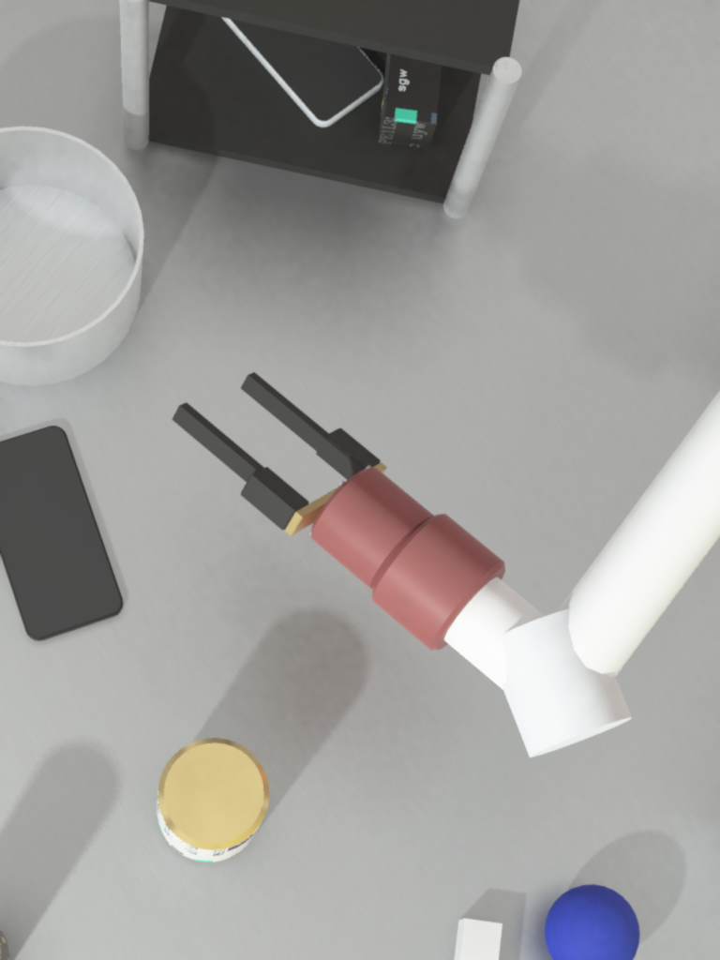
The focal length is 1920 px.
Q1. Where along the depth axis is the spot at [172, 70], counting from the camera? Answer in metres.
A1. 1.52 m

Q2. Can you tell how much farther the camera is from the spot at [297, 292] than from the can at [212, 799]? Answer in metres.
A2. 0.22 m

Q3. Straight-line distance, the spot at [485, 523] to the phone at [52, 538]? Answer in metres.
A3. 0.32 m

